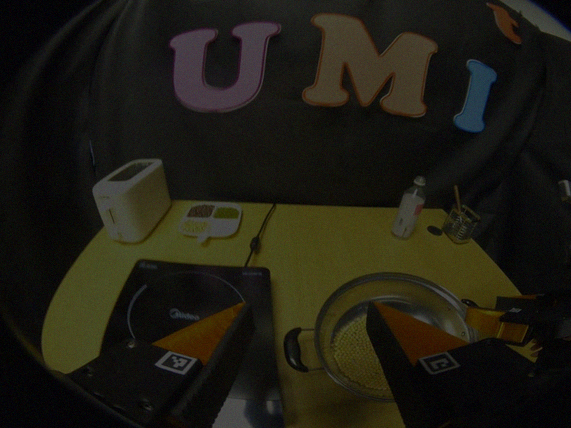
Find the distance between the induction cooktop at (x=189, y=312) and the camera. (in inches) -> 11.6 inches.
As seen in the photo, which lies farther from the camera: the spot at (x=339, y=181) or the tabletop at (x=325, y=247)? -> The spot at (x=339, y=181).
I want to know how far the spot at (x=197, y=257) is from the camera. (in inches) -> 18.4 inches.
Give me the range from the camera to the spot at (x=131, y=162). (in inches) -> 20.6 inches.
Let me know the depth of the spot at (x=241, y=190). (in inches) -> 25.6 inches.
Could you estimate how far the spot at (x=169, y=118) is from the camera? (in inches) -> 19.9 inches.
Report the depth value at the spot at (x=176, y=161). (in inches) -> 23.1 inches.
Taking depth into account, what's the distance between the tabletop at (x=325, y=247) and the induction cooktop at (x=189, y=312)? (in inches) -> 13.4 inches.
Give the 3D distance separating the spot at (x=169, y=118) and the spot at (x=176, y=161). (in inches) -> 5.6 inches.
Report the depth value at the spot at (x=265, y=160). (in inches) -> 23.1 inches.
